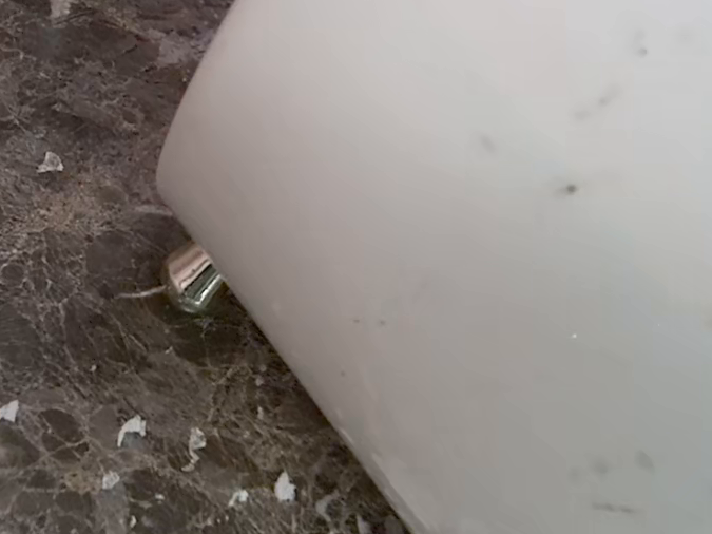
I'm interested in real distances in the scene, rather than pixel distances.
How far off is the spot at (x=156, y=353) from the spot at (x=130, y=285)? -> 2.6 centimetres
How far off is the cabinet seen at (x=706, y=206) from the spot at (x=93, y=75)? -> 23.1 centimetres
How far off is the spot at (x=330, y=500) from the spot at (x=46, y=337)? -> 12.1 centimetres
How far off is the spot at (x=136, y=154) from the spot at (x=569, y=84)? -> 19.7 centimetres
